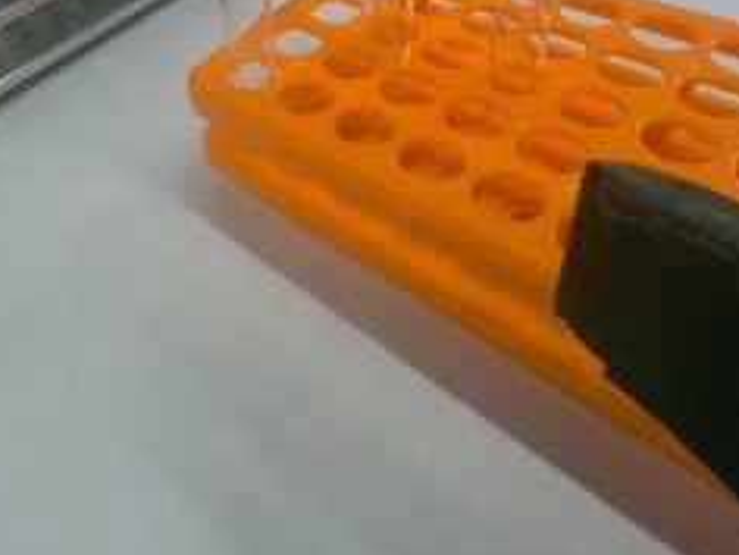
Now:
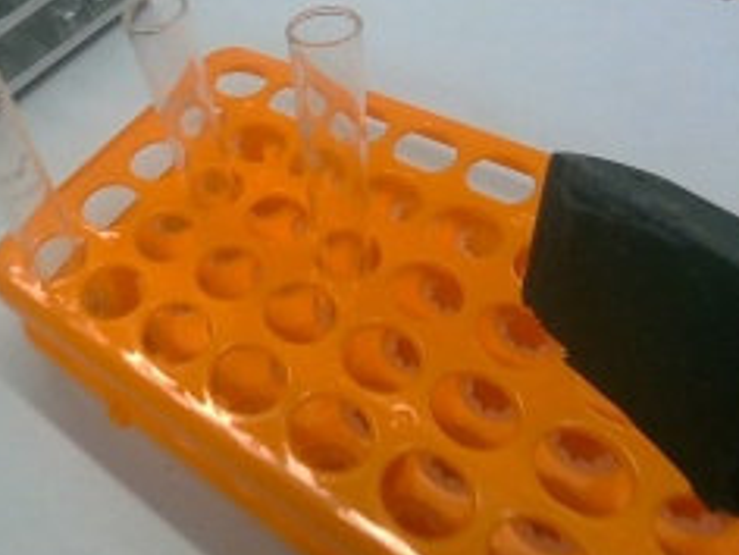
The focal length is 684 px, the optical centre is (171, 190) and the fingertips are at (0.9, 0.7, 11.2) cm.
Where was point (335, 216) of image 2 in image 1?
[506, 54]
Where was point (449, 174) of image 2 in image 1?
[613, 30]
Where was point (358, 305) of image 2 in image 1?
[531, 115]
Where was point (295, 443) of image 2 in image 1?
[475, 199]
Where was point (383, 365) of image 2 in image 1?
[554, 157]
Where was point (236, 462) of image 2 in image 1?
[419, 218]
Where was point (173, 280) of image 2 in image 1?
[359, 92]
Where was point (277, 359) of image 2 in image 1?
[456, 147]
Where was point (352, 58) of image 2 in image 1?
out of view
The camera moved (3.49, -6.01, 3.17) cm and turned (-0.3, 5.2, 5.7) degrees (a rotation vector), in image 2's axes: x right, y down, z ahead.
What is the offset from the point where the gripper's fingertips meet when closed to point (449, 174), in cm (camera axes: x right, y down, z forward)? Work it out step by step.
Match in image 1: (613, 30)
Lens distortion: small
Without the rotation = (613, 30) rotated by (0.3, -5.2, -5.7) degrees = (513, -4)
Shift in y = -4 - 174 = -178 px
Pixels from centre = -4 - 190 = -194 px
Depth = (focal length * move down - pixels from centre * move ahead) / shift = (684 * (-6.01) - (-194) * 3.17) / (-178) = (-4110.84 - (-614.98)) / (-178) = -3495.86 / (-178) = 19.6 cm
Right of the camera = (x - centre x) * depth / focal length = (449 - 171) * 19.6 / 684 = 8.0 cm
Down from the camera = (y - centre y) * depth / focal length = (174 - 190) * 19.6 / 684 = -0.5 cm
Offset = (right, down, depth) - fingertips = (8.0, -0.5, 19.6) - (0.9, 0.7, 11.2) = (7.1, -1.2, 8.4) cm
Between the fingers? no
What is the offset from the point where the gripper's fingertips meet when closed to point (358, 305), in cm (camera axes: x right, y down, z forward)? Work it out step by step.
Match in image 1: (531, 115)
Lens distortion: small
Without the rotation = (531, 115) rotated by (0.3, -5.2, -5.7) degrees = (447, 84)
Shift in y = 84 - 305 = -221 px
Pixels from centre = 84 - 190 = -106 px
Depth = (focal length * move down - pixels from centre * move ahead) / shift = (684 * (-6.01) - (-106) * 3.17) / (-221) = (-4110.84 - (-336.02)) / (-221) = -3774.82 / (-221) = 17.1 cm
Right of the camera = (x - centre x) * depth / focal length = (358 - 171) * 17.1 / 684 = 4.7 cm
Down from the camera = (y - centre y) * depth / focal length = (305 - 190) * 17.1 / 684 = 2.9 cm
Offset = (right, down, depth) - fingertips = (4.7, 2.9, 17.1) - (0.9, 0.7, 11.2) = (3.8, 2.2, 5.9) cm
Between the fingers? no
